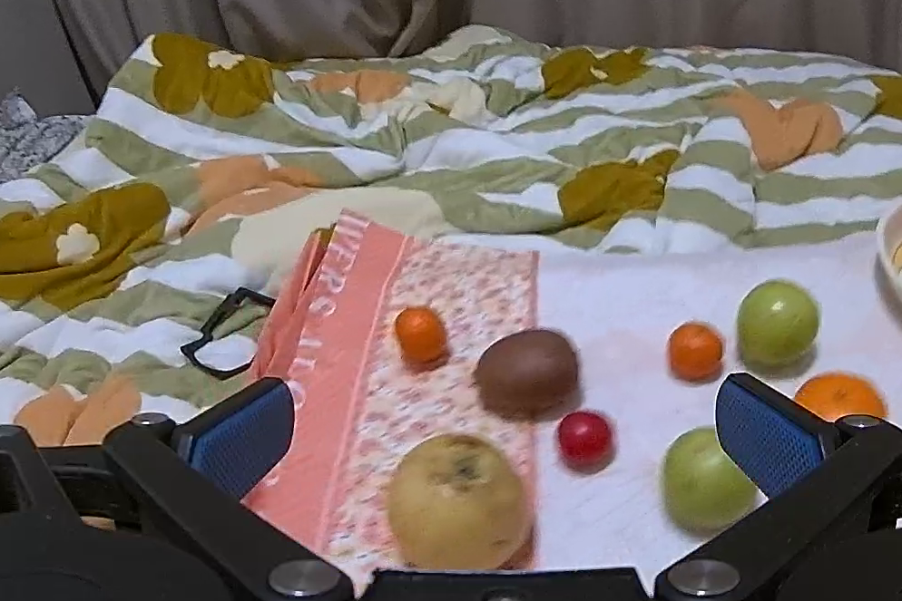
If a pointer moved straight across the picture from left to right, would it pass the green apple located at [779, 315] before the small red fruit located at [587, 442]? no
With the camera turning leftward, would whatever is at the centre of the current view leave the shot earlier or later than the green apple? later
